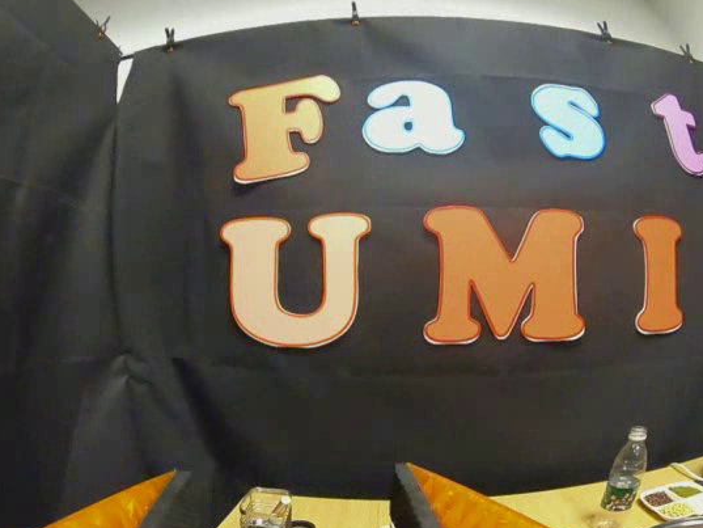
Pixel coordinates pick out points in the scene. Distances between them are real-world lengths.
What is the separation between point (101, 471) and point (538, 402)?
938 millimetres

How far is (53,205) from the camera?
2.112 ft

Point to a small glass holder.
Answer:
(265, 519)

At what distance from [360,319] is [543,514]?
1.928 ft

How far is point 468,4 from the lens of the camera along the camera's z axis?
1.160 m

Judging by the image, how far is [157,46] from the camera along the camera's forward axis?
38.92 inches

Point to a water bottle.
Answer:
(625, 480)

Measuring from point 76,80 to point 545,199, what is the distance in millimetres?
1068

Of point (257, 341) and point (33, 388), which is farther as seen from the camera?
point (257, 341)

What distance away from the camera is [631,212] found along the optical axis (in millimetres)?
820

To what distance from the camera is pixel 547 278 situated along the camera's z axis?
814 mm

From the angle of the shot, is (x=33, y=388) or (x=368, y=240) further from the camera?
(x=368, y=240)

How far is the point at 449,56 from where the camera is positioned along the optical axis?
0.930m

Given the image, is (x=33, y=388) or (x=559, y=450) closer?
(x=33, y=388)

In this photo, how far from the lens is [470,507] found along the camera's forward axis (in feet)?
0.347

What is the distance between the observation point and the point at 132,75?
921 millimetres

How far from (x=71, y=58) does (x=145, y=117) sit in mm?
287

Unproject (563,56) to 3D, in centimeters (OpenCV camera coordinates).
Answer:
(60.5, -64.3, 90.9)

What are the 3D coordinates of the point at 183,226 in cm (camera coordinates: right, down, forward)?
(-38.6, -10.5, 91.5)
